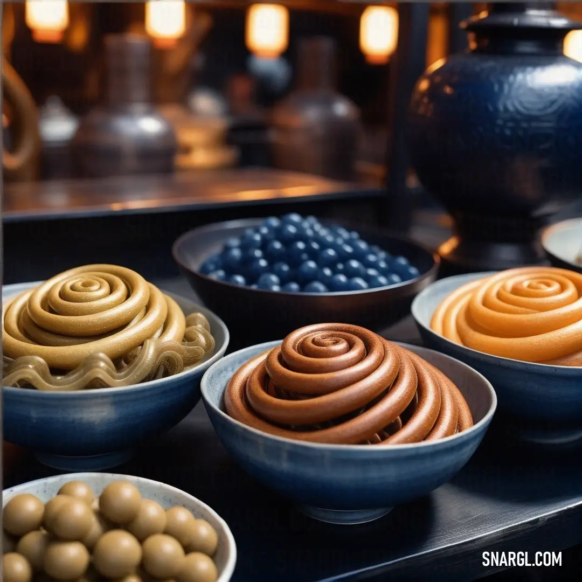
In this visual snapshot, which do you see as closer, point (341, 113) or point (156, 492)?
point (156, 492)

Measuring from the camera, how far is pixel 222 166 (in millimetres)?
3391

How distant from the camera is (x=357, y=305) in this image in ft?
2.35

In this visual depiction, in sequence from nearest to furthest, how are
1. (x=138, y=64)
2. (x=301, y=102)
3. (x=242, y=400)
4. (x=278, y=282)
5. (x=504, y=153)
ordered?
(x=242, y=400) < (x=278, y=282) < (x=504, y=153) < (x=138, y=64) < (x=301, y=102)

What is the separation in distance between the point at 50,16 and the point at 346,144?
1.15 meters

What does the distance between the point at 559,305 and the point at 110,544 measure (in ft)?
1.41

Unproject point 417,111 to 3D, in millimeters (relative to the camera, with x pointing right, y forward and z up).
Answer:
(172, 977, 243)

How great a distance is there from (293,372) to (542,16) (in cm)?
68

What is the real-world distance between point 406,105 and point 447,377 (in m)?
0.72

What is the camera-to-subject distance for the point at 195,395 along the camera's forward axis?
0.56 metres

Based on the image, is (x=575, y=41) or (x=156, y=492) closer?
(x=156, y=492)

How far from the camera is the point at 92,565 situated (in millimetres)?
390

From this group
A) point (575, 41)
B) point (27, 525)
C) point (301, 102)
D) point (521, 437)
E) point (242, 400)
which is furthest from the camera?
point (301, 102)

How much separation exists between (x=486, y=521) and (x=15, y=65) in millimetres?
3411

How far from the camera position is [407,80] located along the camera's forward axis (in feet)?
3.87

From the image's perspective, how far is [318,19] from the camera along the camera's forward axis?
12.7 ft

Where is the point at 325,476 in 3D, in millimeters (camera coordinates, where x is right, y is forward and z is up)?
(21, 444, -114)

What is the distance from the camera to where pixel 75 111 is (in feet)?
11.7

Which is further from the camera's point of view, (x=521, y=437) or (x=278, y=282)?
(x=278, y=282)

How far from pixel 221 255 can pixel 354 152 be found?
186 cm

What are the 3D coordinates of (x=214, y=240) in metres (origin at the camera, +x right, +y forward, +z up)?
(-0.10, 0.94, 0.07)

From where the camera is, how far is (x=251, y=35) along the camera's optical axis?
2869 millimetres

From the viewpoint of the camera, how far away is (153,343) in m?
0.54
